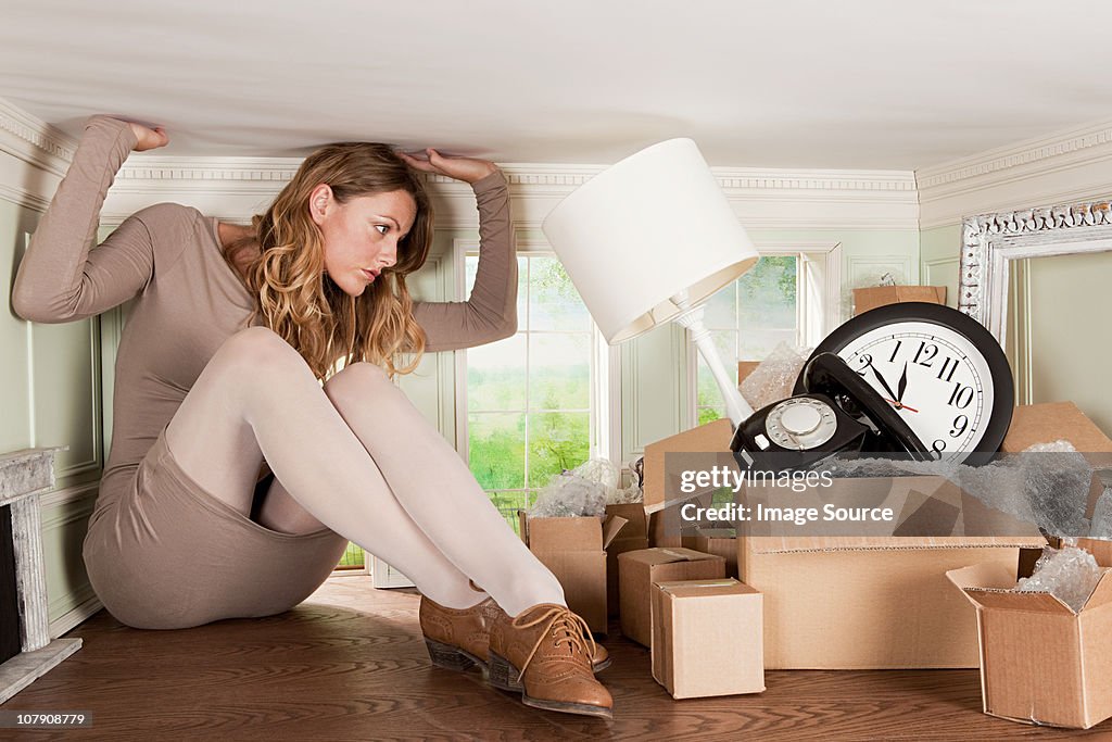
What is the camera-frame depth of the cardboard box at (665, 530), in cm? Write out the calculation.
Edges: (666, 509), (666, 547)
Real size across the line of sight ~ 10.1 cm
Apparent size = 547 - 509 = 38 px
Focal length ~ 900 px
Depth = focal length * real size / apparent size = 900 * 10.1 / 38 = 239.2 cm
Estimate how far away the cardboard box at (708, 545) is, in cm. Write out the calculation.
Edges: (683, 535), (738, 576)
Real size across the line of sight ~ 16.7 cm
Apparent size = sqrt((738 - 683)**2 + (576 - 535)**2) = 69 px
Depth = focal length * real size / apparent size = 900 * 16.7 / 69 = 217.8 cm
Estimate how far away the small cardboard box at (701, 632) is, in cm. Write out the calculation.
Edges: (708, 580), (708, 697)
Real size across the line of sight ~ 22.6 cm
Apparent size = 697 - 580 = 117 px
Depth = focal length * real size / apparent size = 900 * 22.6 / 117 = 173.8 cm
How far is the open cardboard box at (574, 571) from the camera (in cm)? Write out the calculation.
Edges: (594, 516), (594, 634)
Real size across the line of sight ~ 28.9 cm
Apparent size = 634 - 516 = 118 px
Depth = focal length * real size / apparent size = 900 * 28.9 / 118 = 220.4 cm
